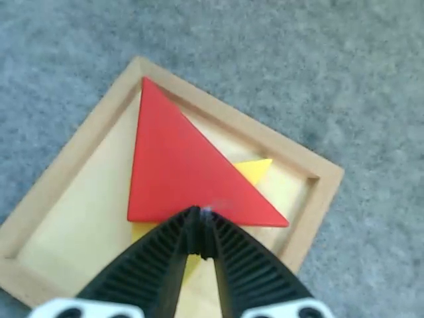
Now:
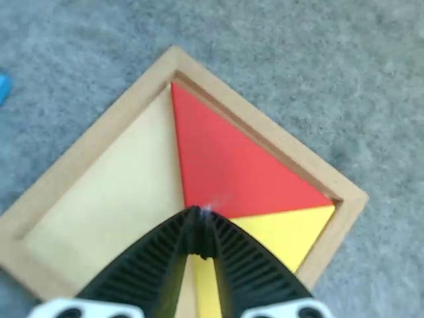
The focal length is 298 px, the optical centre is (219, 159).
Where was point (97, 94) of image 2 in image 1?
[72, 113]
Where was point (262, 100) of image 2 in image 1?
[229, 95]
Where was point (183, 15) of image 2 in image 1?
[146, 28]
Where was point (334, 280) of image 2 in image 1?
[322, 259]
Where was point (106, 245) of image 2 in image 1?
[95, 252]
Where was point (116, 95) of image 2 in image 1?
[90, 109]
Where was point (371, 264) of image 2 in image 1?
[358, 238]
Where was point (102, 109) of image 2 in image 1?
[78, 126]
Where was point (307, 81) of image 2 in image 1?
[271, 70]
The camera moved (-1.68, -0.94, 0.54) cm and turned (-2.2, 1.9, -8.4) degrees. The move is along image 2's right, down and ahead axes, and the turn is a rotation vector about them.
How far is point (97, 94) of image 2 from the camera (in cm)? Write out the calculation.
Match in image 1: (72, 113)
Lens distortion: small
Corrected for the turn = (72, 113) rotated by (2.2, -1.9, 8.4) degrees = (68, 78)
Disparity in x = 68 − 97 = -29 px
Pixels from centre = 68 − 219 = -151 px
Depth = (focal length × move right − pixels from centre × move ahead) ÷ disparity = (298 × (-1.68) − (-151) × 0.54) ÷ (-29) = (-500.64 − (-81.54)) ÷ (-29) = -419.1 ÷ (-29) = 14.5 cm
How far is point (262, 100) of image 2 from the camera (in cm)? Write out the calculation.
Match in image 1: (229, 95)
Lens distortion: small
Corrected for the turn = (229, 95) rotated by (2.2, -1.9, 8.4) degrees = (229, 84)
Disparity in x = 229 − 262 = -33 px
Pixels from centre = 229 − 219 = 10 px
Depth = (focal length × move right − pixels from centre × move ahead) ÷ disparity = (298 × (-1.68) − 10 × 0.54) ÷ (-33) = (-500.64 − 5.4) ÷ (-33) = -506.04 ÷ (-33) = 15.3 cm
